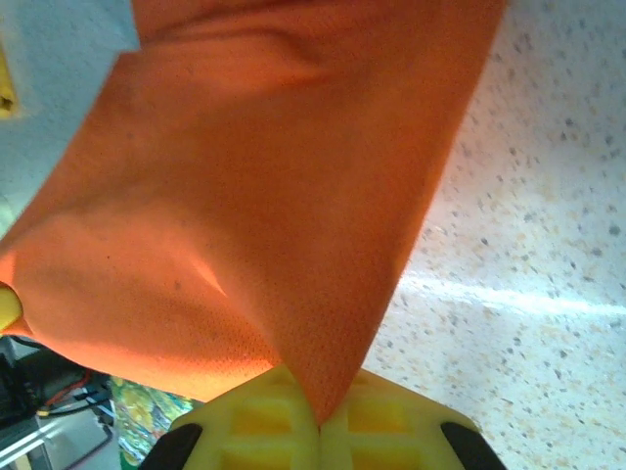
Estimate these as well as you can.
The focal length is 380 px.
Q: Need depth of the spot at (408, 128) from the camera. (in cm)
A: Around 14.6 cm
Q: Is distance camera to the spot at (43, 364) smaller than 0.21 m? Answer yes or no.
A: No
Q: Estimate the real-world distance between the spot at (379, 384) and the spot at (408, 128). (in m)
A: Around 0.102 m
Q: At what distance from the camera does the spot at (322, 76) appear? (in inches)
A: Around 6.8 in
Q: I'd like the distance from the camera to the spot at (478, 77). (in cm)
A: Around 15.3 cm
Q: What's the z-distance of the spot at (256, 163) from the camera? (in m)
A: Around 0.169 m
